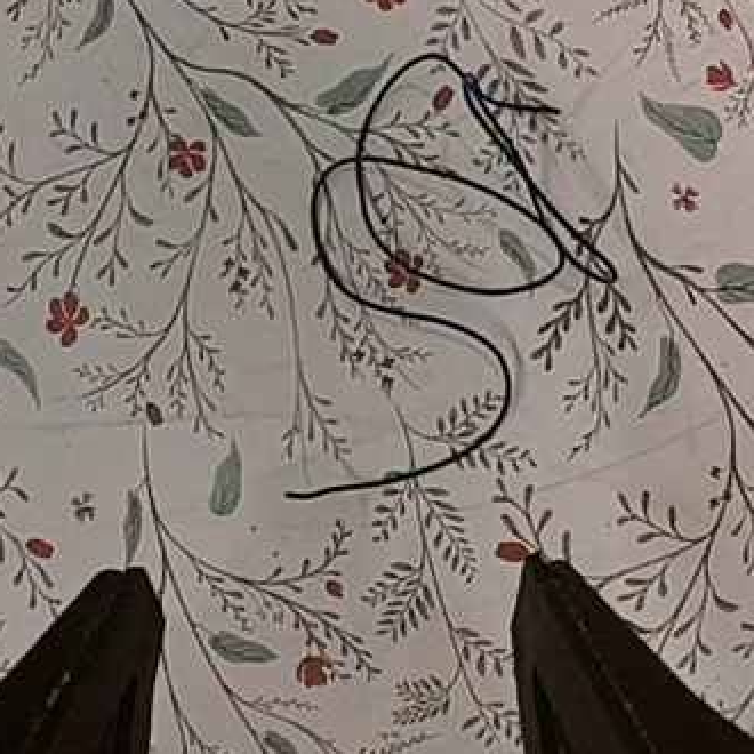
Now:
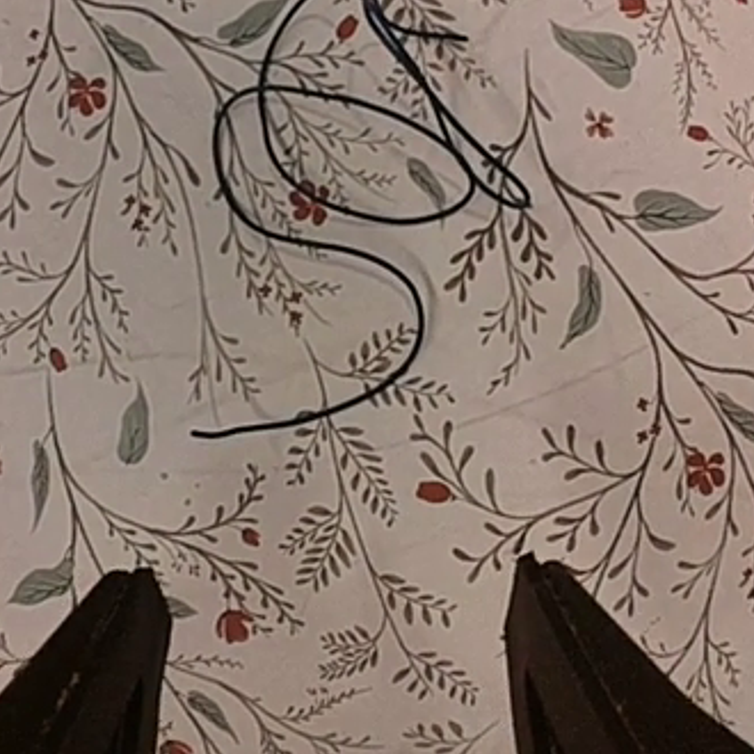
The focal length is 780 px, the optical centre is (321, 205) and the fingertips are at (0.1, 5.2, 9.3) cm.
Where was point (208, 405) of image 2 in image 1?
[300, 463]
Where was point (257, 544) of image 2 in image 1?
[340, 596]
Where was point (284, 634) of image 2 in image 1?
[361, 680]
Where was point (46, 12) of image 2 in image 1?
[146, 73]
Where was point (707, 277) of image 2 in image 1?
out of view
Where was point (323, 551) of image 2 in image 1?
[403, 604]
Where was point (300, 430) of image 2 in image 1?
[387, 490]
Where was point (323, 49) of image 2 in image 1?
[419, 119]
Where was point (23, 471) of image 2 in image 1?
[116, 518]
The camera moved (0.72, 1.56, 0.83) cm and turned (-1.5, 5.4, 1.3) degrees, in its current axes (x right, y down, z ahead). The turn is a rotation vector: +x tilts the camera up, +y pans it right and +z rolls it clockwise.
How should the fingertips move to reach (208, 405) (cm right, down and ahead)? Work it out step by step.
Same point in image 1: (300, 463)
Lens distortion: too large to triangulate
Depth by eye ≈ 24.4 cm
Right of the camera ≈ -3.6 cm
Down from the camera ≈ 6.5 cm
Offset = (right, down, depth) - fingertips = (-3.6, 6.5, 24.4) - (0.1, 5.2, 9.3) = (-3.7, 1.3, 15.1) cm
Between the fingers? no
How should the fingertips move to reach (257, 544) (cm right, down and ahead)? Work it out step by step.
Same point in image 1: (340, 596)
Lens distortion: too large to triangulate
Depth by eye ≈ 23.5 cm
Right of the camera ≈ -2.1 cm
Down from the camera ≈ 11.0 cm
Offset = (right, down, depth) - fingertips = (-2.1, 11.0, 23.5) - (0.1, 5.2, 9.3) = (-2.2, 5.8, 14.2) cm
Between the fingers? no
